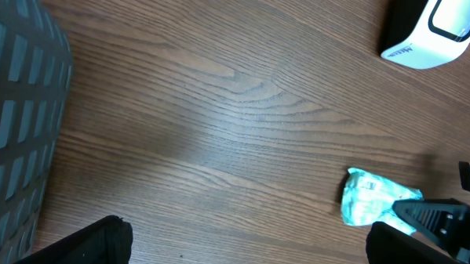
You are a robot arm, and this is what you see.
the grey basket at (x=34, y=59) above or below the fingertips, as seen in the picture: above
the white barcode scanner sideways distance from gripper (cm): right: 22
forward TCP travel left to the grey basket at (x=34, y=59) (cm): 9
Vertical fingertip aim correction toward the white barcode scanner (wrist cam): up
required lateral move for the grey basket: left
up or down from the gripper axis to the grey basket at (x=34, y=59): up
